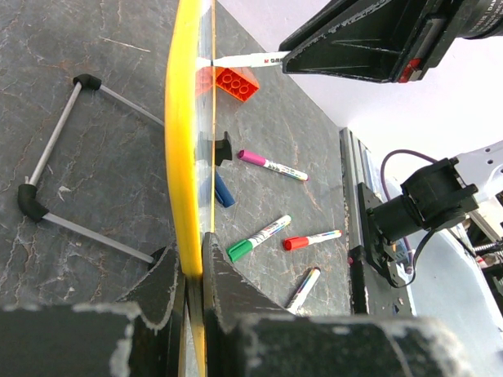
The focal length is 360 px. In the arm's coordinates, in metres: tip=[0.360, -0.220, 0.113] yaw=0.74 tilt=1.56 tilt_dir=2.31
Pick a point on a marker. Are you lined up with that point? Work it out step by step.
Marker: at (247, 245)
Going straight down, the gripper lands at: (96, 316)
Offset right in the image: about 0.129 m
Offset up in the image: about 0.096 m
Image right, in the arm's axes = (cos(yaw), sin(yaw)) = (cos(0.74), sin(0.74)) = (0.738, 0.674)
Image up, in the arm's axes = (-sin(yaw), cos(yaw)) = (-0.674, 0.738)
Move = offset right * image right + offset up * image up = 0.129 * (0.738, 0.674) + 0.096 * (-0.674, 0.738) = (0.030, 0.158) m
Goal = tip + move = (0.360, -0.220) + (0.030, 0.158) = (0.390, -0.062) m
Length of the move = sqrt(0.030^2 + 0.158^2) = 0.161 m
Lined up (within 0.02 m)? 0.161 >= 0.02, so no
